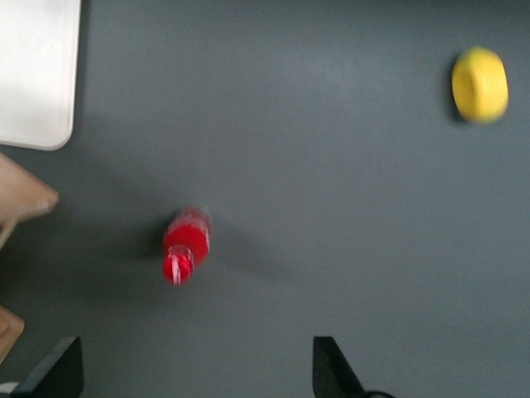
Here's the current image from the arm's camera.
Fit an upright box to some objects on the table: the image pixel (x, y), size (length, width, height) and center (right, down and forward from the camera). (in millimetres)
- red bottle: [187, 240]; [50, 44, 189]; [-89, 44, 455] mm
- yellow toy: [479, 85]; [92, 48, 46]; [268, -144, 536] mm

